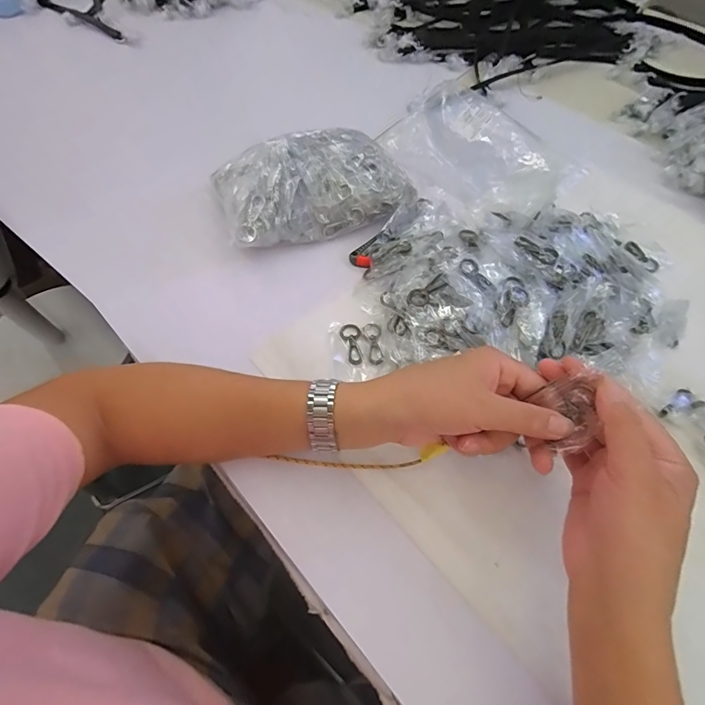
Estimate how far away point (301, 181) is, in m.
0.476
